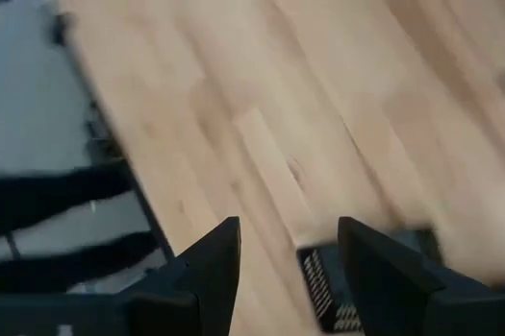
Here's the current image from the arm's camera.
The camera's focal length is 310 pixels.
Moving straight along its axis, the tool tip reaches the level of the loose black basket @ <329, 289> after 8.8 in.
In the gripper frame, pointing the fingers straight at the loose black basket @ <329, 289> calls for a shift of 2.8 in to the right and 8.7 in down.
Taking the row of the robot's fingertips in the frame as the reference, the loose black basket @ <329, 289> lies below it.
